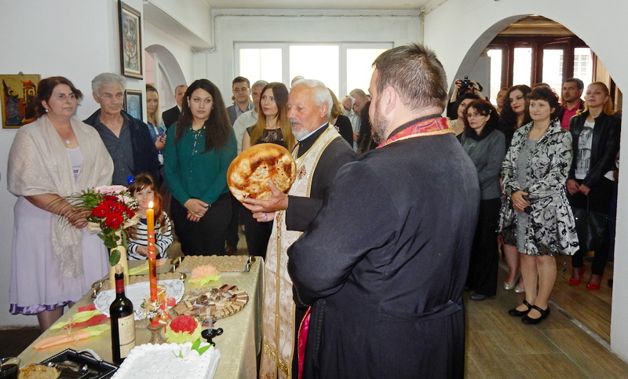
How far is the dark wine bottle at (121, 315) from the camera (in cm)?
146.1
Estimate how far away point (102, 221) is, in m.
1.721
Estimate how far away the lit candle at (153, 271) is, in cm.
151.6
